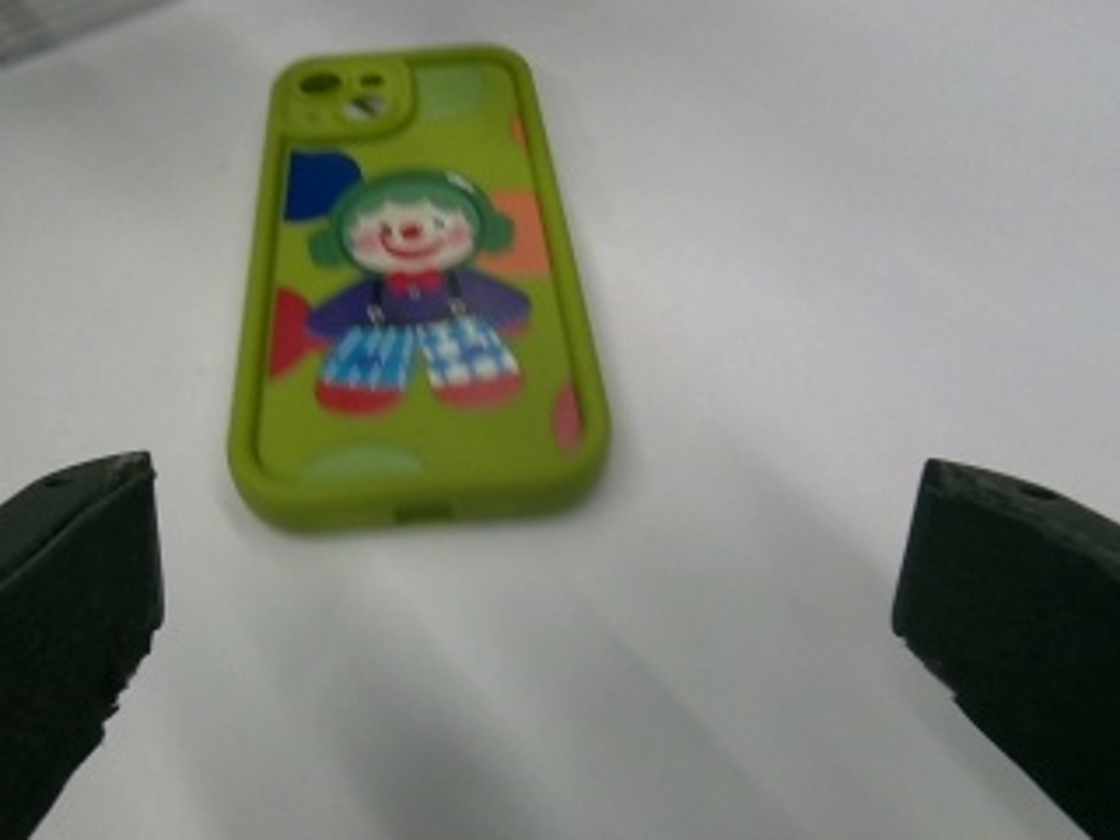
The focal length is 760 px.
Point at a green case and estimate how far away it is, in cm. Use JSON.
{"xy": [418, 414], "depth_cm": 15.1}
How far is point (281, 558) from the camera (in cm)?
14.7
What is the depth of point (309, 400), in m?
0.155
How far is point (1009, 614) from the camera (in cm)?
7.4
